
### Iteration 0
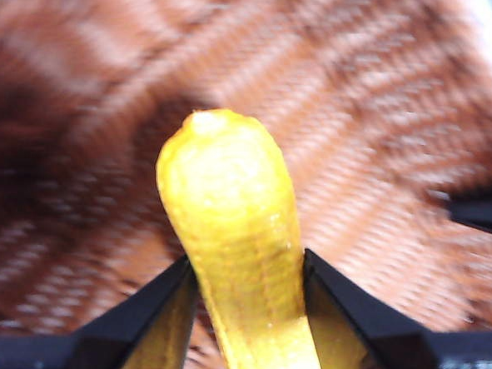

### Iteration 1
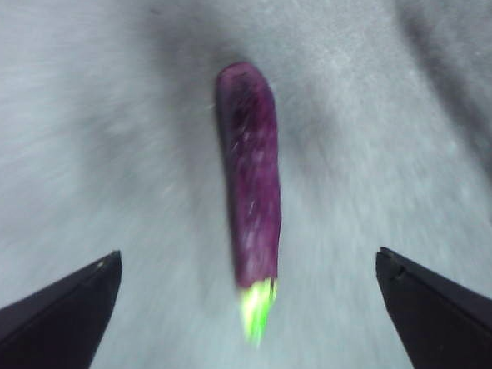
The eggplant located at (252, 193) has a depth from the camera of 0.252 metres.
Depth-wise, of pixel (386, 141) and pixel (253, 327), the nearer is pixel (253, 327).
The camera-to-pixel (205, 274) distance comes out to 0.274 metres.
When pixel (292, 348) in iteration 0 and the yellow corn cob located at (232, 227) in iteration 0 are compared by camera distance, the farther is pixel (292, 348) in iteration 0.
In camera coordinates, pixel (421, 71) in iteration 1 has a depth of 0.303 metres.
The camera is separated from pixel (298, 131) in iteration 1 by 0.293 metres.
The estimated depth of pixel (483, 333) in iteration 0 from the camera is 0.077 metres.
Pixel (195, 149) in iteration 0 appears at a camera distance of 0.124 metres.
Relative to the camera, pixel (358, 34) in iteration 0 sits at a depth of 0.161 metres.
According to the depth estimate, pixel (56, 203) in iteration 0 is 0.156 metres from the camera.
